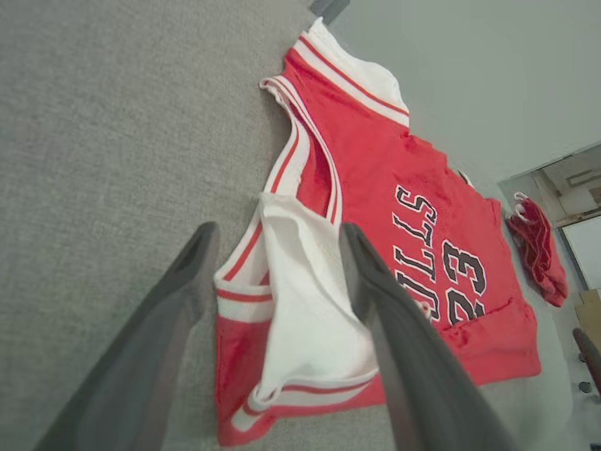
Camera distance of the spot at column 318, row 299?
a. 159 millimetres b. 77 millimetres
a
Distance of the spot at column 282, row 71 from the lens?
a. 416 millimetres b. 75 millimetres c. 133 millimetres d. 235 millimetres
d
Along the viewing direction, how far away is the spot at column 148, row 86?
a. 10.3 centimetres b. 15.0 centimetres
b
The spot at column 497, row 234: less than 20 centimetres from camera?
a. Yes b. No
b
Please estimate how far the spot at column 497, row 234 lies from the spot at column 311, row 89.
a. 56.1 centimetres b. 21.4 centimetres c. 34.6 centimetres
c
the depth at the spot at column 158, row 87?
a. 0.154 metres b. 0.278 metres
a
